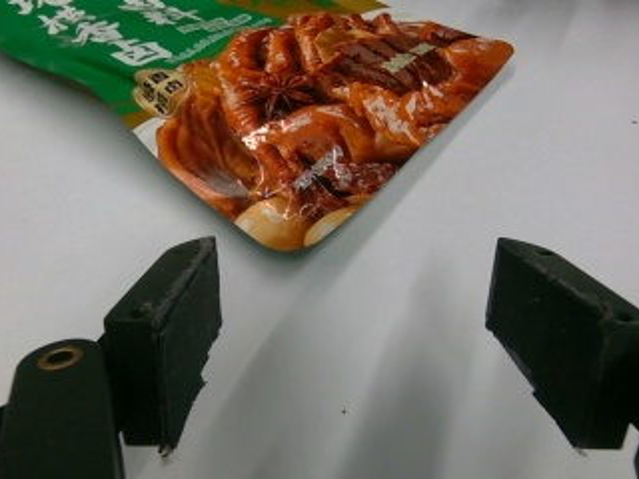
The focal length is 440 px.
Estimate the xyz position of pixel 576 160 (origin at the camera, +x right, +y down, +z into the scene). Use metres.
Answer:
(0.105, -0.032, 0.178)

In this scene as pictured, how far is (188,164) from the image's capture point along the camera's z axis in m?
0.15

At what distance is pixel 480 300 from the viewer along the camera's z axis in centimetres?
13.9

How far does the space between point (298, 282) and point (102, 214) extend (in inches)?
2.91

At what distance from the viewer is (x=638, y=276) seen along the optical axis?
14.7 centimetres

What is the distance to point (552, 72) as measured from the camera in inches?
8.35

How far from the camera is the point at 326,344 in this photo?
128mm

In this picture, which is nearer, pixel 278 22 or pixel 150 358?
pixel 150 358

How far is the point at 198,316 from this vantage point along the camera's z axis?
8.3cm

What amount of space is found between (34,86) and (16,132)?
30 mm

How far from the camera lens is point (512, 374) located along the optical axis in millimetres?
125

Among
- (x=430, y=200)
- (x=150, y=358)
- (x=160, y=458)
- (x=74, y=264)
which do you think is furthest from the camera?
(x=430, y=200)

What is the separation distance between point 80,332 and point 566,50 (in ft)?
0.83

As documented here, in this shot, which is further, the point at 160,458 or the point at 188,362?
the point at 160,458

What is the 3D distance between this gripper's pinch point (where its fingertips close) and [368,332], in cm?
2.7

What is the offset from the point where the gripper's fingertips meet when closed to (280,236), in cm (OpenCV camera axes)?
(-2.1, -0.8, 2.3)

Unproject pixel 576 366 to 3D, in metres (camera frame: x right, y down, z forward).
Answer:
(0.043, 0.021, 0.072)

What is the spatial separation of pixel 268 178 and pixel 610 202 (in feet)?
0.43

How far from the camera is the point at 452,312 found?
13.6 centimetres

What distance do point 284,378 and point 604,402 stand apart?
7.8 cm

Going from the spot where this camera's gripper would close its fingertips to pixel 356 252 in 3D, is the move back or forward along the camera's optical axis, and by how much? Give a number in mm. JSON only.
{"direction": "forward", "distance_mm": 34}

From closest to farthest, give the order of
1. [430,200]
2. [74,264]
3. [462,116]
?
[74,264], [430,200], [462,116]

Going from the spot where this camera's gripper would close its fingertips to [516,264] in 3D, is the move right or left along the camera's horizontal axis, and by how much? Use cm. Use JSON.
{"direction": "right", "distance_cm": 3.1}

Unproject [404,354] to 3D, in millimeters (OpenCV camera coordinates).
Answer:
(25, 34, 127)

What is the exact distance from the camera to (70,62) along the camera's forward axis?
0.594 feet

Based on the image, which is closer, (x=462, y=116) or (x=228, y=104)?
(x=228, y=104)

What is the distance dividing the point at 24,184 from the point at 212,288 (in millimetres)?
112
